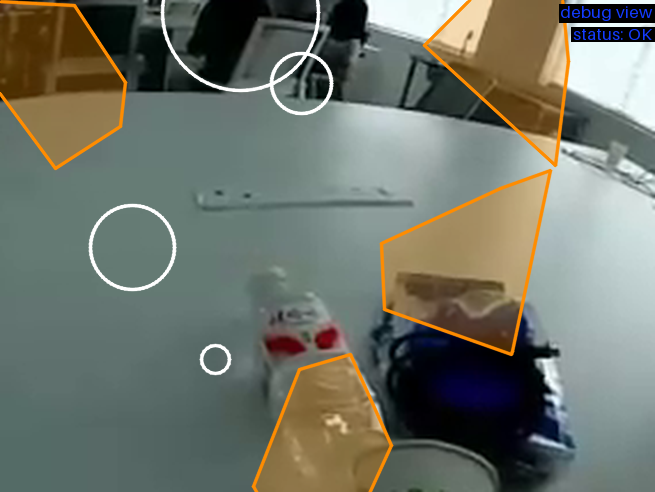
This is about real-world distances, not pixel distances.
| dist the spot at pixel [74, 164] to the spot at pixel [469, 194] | 597 mm |
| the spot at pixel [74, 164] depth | 586 mm |
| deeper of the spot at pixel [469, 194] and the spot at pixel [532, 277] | the spot at pixel [469, 194] |
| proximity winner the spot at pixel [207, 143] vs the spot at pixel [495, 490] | the spot at pixel [495, 490] |
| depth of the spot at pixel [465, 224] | 638 mm |
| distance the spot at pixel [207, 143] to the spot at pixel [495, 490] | 655 mm |
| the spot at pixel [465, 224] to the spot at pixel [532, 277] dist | 133 mm |
